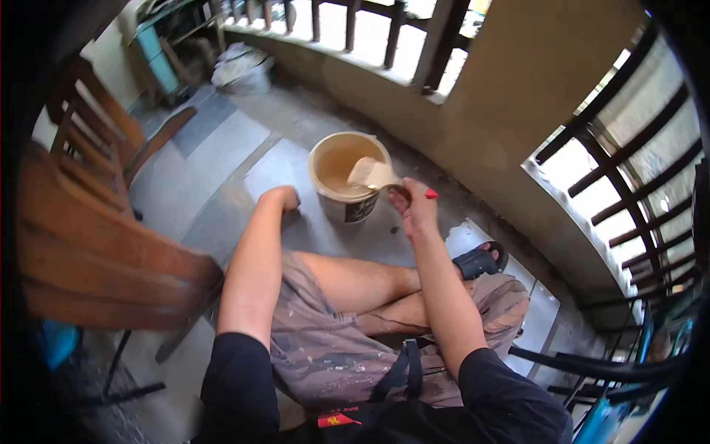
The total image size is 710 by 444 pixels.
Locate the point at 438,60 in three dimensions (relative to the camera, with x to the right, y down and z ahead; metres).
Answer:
(0.202, -0.418, 0.483)

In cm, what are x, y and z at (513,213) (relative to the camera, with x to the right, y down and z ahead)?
(51.5, -1.0, 65.7)

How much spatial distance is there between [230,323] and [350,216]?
1.298ft

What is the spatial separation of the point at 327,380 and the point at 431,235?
334 millimetres

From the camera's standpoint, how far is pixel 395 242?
630mm

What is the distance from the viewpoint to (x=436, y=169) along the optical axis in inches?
30.06

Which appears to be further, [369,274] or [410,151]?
[410,151]

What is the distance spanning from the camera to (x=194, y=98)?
2.482ft

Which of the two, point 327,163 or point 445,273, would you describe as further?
point 327,163

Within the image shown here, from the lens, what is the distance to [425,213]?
16.37 inches

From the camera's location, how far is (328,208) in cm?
62.3

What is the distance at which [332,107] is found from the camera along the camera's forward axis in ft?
2.654

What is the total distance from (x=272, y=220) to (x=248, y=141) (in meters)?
0.486

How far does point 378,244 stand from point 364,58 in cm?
60.8

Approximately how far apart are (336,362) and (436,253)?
0.265 metres

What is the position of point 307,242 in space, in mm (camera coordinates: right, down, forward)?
(-155, 73, 616)

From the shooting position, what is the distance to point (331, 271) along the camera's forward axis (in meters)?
0.411

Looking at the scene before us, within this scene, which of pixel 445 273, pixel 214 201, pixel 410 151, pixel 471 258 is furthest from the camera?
pixel 410 151

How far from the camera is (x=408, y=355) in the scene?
37.8cm

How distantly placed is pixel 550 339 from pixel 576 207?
512 millimetres

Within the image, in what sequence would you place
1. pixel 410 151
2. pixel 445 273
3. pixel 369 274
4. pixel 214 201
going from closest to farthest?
pixel 445 273, pixel 369 274, pixel 214 201, pixel 410 151

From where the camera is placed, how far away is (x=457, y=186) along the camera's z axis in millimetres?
760

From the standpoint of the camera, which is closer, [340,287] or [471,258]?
[340,287]
